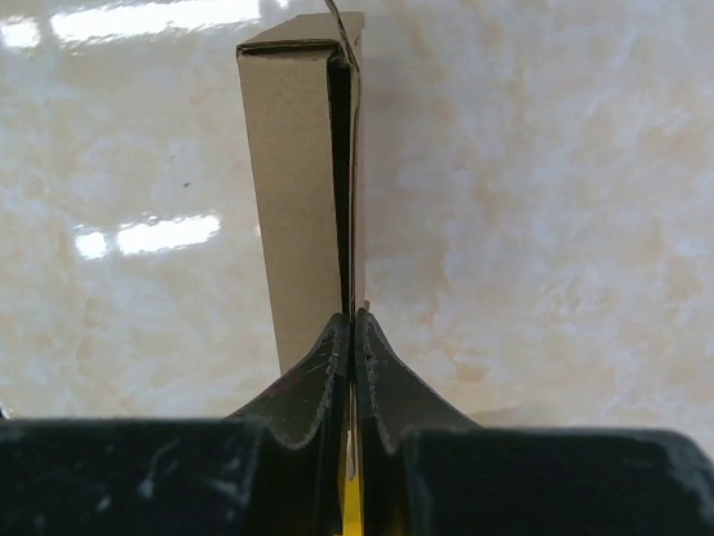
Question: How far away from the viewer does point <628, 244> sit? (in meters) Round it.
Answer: 0.29 m

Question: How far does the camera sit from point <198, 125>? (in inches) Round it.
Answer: 9 in

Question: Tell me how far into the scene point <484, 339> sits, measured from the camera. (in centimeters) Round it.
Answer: 31 cm

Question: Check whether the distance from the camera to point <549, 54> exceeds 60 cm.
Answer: Nope

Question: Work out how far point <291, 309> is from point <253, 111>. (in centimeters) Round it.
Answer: 6 cm

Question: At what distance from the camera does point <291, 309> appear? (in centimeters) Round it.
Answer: 16 cm

